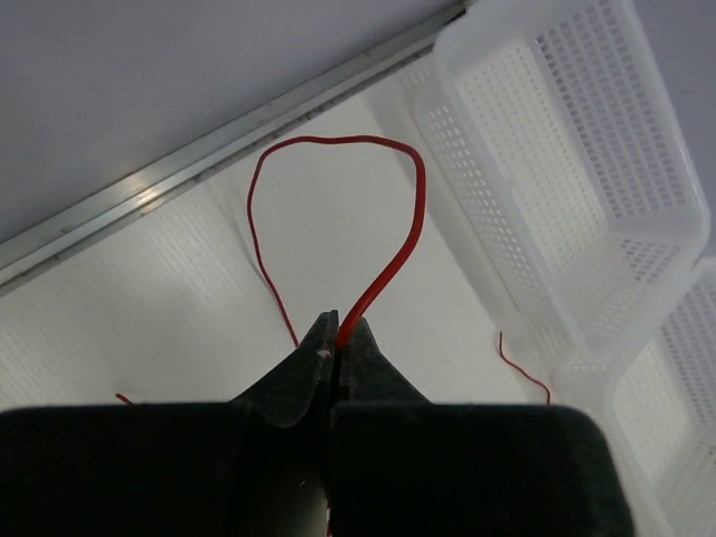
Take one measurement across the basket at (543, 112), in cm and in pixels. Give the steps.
Actual size: about 24.7 cm
Edge pixels: (471, 221), (672, 111)
Size in the image = sqrt((672 - 471)^2 + (221 - 111)^2) = 229 px
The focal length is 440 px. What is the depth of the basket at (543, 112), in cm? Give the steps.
Distance = focal length * actual size / size in the image = 440 * 24.7 / 229 = 47.5 cm
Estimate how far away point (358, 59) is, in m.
0.435
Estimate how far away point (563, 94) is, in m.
0.517
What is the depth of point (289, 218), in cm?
39.2
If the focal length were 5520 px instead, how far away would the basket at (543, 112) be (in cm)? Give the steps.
Distance = focal length * actual size / size in the image = 5520 * 24.7 / 229 = 595.4 cm
